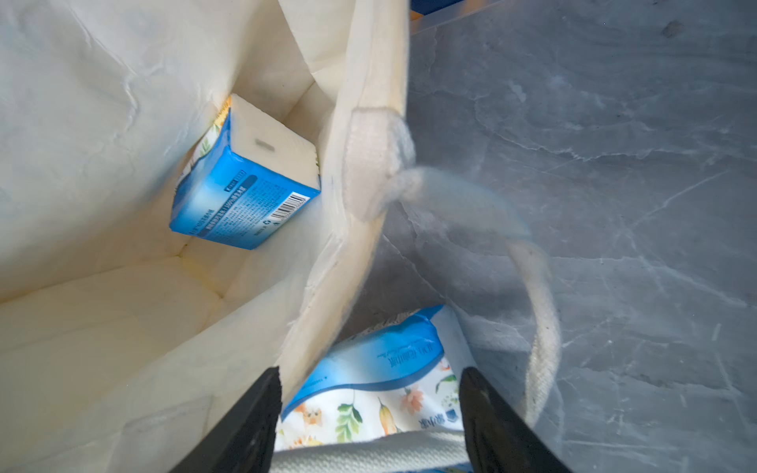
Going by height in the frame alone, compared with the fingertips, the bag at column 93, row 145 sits higher.
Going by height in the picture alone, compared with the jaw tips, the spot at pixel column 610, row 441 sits lower.
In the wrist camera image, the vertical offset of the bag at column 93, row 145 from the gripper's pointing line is 6 centimetres up.
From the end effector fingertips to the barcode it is 18 centimetres.
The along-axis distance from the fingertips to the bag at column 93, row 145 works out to 13 centimetres.
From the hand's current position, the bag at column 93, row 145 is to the left.
